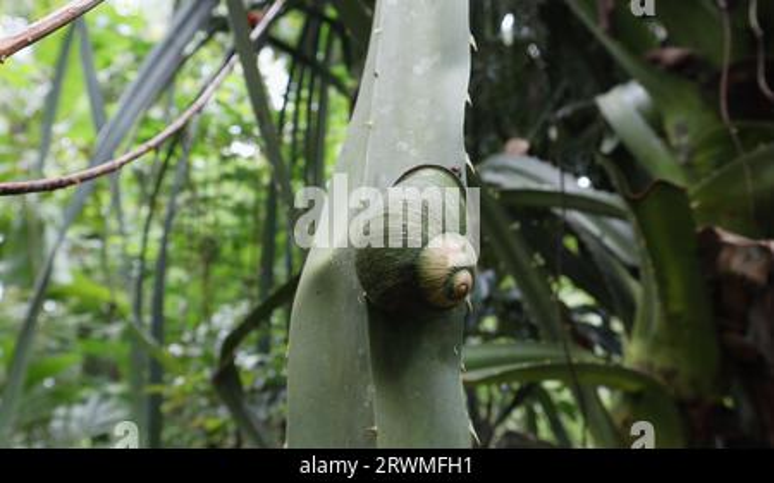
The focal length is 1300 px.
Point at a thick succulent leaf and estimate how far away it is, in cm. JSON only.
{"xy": [673, 298], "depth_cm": 77.1}
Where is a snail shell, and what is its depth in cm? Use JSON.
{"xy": [417, 256], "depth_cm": 43.5}
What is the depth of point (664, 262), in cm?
76.5
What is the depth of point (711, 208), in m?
0.807
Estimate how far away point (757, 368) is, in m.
0.783
